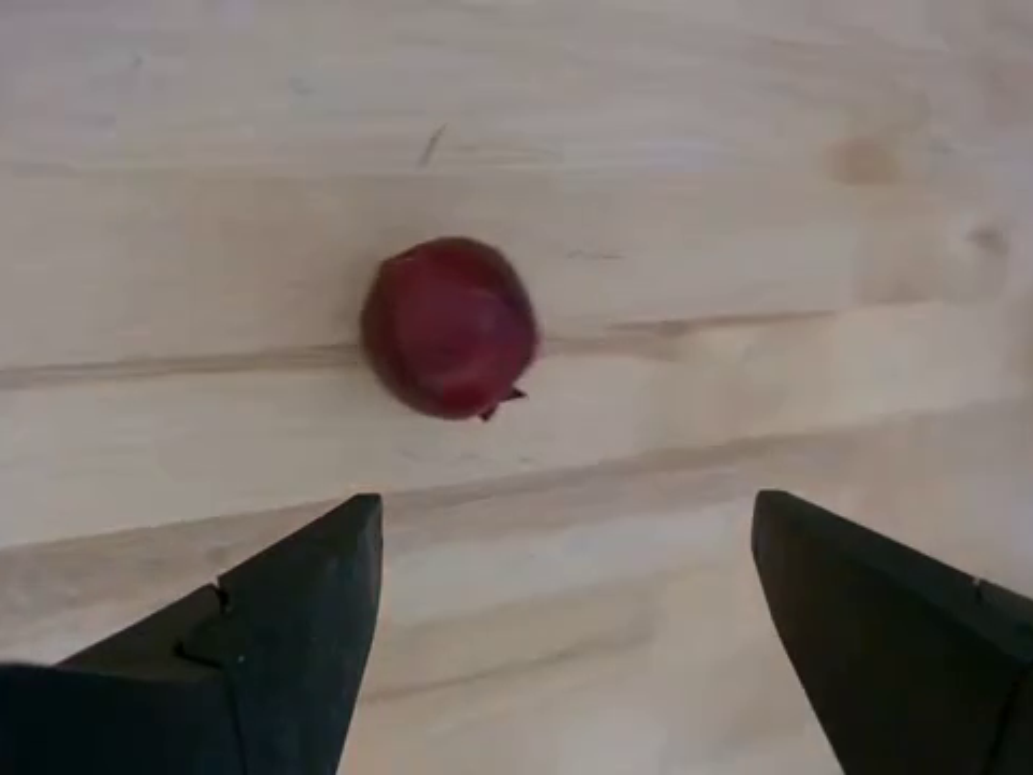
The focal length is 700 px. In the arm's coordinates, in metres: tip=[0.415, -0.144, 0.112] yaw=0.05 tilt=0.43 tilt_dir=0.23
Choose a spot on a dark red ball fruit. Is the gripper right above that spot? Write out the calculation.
Dark red ball fruit: at (448, 326)
Where the gripper would land: (415, 395)
Gap right in the image ≈ 0.009 m
Gap up in the image ≈ 0.018 m
Image right, in the arm's axes = (cos(yaw), sin(yaw)) = (cos(0.05), sin(0.05)) = (0.999, 0.050)
Image up, in the arm's axes = (-sin(yaw), cos(yaw)) = (-0.050, 0.999)
Move = gap right × image right + gap up × image up = 0.009 × (0.999, 0.050) + 0.018 × (-0.050, 0.999) = (0.008, 0.018) m
Goal = tip + move = (0.415, -0.144) + (0.008, 0.018) = (0.423, -0.126) m
Distance to move = √(0.008² + 0.018²) = 0.01970 m
Lined up (within 0.02 m)? 0.01970 < 0.02, so yes
